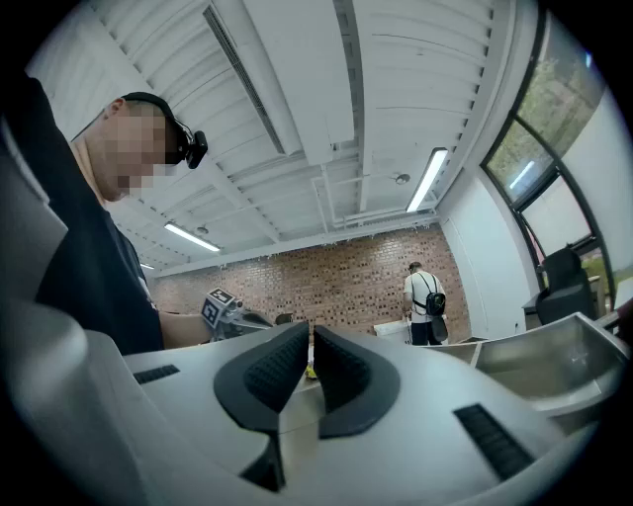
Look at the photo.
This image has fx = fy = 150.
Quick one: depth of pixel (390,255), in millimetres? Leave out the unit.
2465
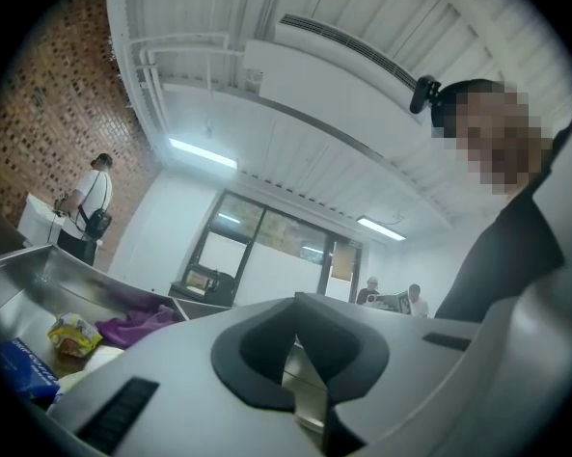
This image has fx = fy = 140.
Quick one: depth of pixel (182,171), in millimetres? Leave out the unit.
2347
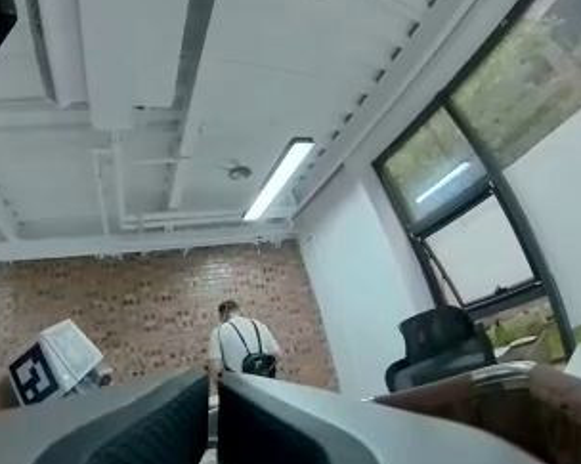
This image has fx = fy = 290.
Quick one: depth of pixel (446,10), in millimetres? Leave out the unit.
1631
